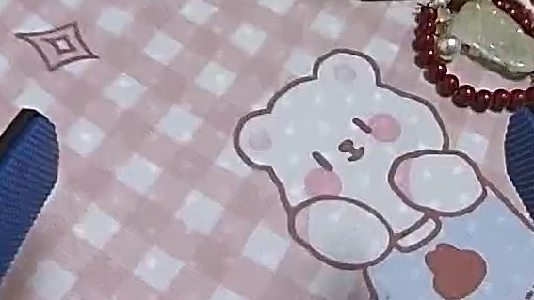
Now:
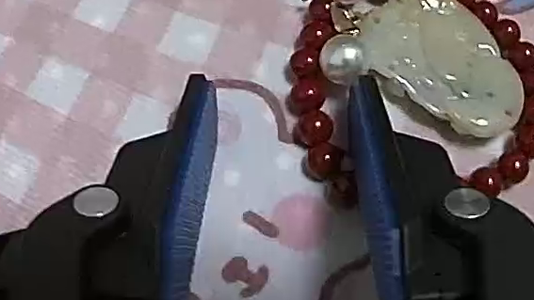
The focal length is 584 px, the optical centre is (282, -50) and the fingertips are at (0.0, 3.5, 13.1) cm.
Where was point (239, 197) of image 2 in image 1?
[351, 110]
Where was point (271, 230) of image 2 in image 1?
[367, 129]
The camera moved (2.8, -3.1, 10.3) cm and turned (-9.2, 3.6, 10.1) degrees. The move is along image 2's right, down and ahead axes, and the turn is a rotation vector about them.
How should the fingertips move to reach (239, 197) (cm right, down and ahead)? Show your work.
Same point in image 1: (351, 110)
Lens distortion: significant, but it mostly cancels in the depth
With the camera's turn undone = (351, 110) rotated by (9.2, -3.6, -10.1) degrees = (331, 2)
Shift in y = 2 − 197 = -195 px
Pixels from centre = 2 − (-50) = 52 px
Depth = (focal length × move down − pixels from centre × move ahead) / shift = (584 × (-3.1) − 52 × 10.3) / (-195) = (-1810.4 − 535.6) / (-195) = -2346 / (-195) = 12.0 cm
Right of the camera ≈ -1.0 cm
Down from the camera ≈ 5.5 cm
Offset = (right, down, depth) − fingertips = (-1.0, 5.5, 12.0) − (0.0, 3.5, 13.1) = (-1.0, 2.0, -1.1) cm
Would the fingertips close on that exact spot? maybe
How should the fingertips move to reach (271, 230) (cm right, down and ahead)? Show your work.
Same point in image 1: (367, 129)
Lens distortion: significant, but it mostly cancels in the depth
With the camera's turn undone = (367, 129) rotated by (9.2, -3.6, -10.1) degrees = (348, 16)
Shift in y = 16 − 230 = -214 px
Pixels from centre = 16 − (-50) = 66 px
Depth = (focal length × move down − pixels from centre × move ahead) / shift = (584 × (-3.1) − 66 × 10.3) / (-214) = (-1810.4 − 679.8) / (-214) = -2490.2 / (-214) = 11.6 cm
Right of the camera ≈ -0.3 cm
Down from the camera ≈ 6.1 cm
Offset = (right, down, depth) − fingertips = (-0.3, 6.1, 11.6) − (0.0, 3.5, 13.1) = (-0.3, 2.6, -1.5) cm
Would the fingertips close on that exact spot? no
